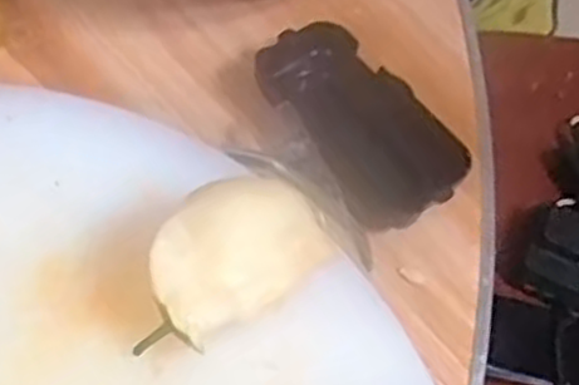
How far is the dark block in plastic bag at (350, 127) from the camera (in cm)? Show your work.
Opposite edges: (287, 30), (423, 212)
Actual span ≈ 10.9 cm
Span in pixels = √((423 - 287)² + (212 - 30)²) = 227 px
Focal length ≈ 860 px
Depth = focal length × actual span / span in pixels = 860 × 10.9 / 227 = 41.3 cm
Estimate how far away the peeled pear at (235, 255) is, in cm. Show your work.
Opposite edges: (133, 354), (330, 227)
Actual span ≈ 8.7 cm
Span in pixels = √((330 - 133)² + (354 - 227)²) = 234 px
Depth = focal length × actual span / span in pixels = 860 × 8.7 / 234 = 32.0 cm
